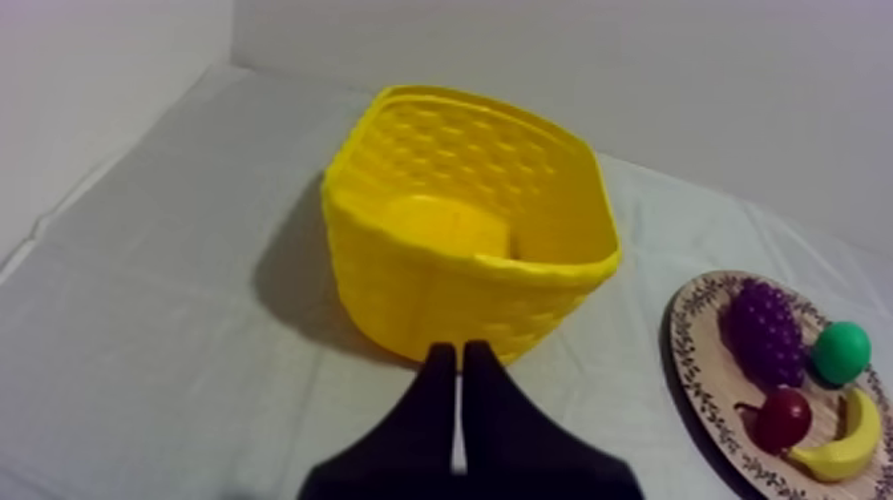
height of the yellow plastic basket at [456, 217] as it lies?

It stands 11.2 centimetres high.

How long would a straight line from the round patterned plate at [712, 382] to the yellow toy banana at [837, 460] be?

My estimate is 14.2 centimetres.

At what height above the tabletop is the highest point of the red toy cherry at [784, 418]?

It reaches 4.5 centimetres.

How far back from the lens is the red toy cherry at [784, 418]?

That's 32.8 centimetres.

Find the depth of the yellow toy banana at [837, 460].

Its depth is about 31.2 centimetres.

